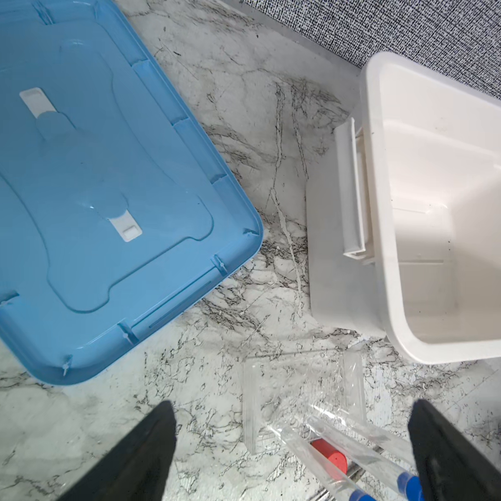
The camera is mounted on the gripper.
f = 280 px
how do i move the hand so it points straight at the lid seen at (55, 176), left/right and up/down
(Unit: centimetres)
Left by 22.1 centimetres / up by 3.3 centimetres
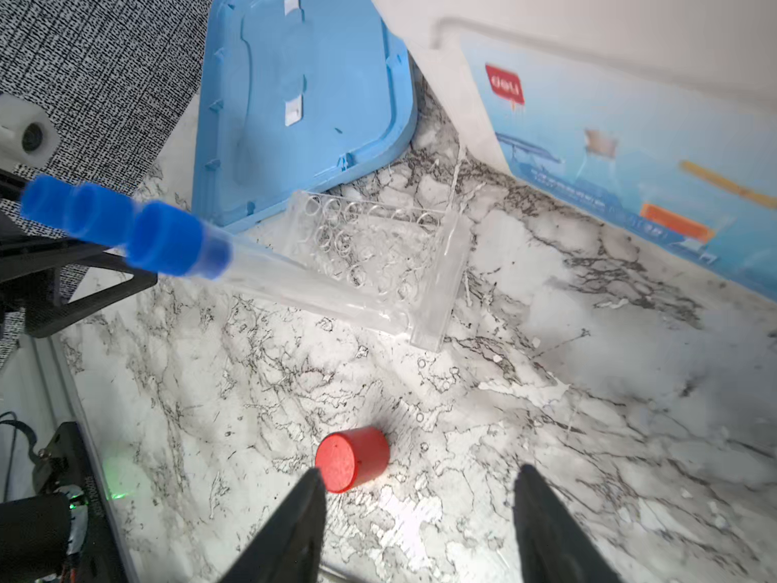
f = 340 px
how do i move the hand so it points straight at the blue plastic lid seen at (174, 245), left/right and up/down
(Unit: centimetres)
Left by 5.5 centimetres / up by 6.1 centimetres
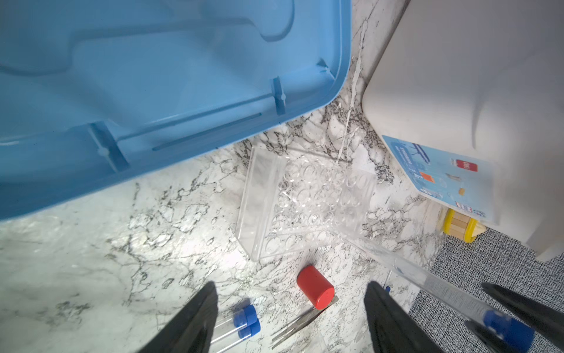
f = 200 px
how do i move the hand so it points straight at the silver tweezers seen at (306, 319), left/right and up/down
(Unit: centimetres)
Right by 2.5 centimetres / down by 19.6 centimetres
